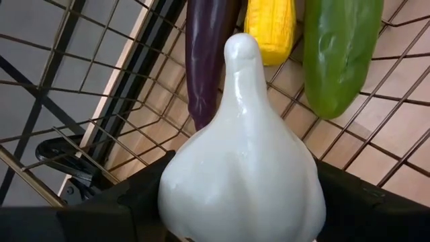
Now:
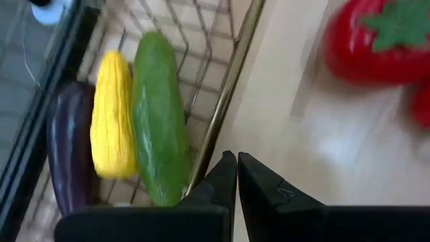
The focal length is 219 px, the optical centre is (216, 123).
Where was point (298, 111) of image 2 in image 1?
out of view
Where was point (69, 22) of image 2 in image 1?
out of view
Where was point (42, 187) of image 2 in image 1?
[153, 65]
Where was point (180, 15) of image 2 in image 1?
out of view
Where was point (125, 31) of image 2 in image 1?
out of view
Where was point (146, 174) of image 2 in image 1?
[316, 62]
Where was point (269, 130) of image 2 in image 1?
out of view
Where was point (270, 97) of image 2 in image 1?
out of view
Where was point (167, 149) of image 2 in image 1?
[349, 37]
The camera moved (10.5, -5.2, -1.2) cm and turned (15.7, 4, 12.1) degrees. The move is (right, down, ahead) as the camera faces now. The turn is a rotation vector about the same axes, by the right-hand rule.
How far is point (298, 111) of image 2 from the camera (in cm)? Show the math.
In image 1: out of view, so can't triangulate
Depth: about 19.1 cm
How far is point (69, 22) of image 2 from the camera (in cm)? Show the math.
In image 1: out of view, so can't triangulate
Depth: about 22.9 cm
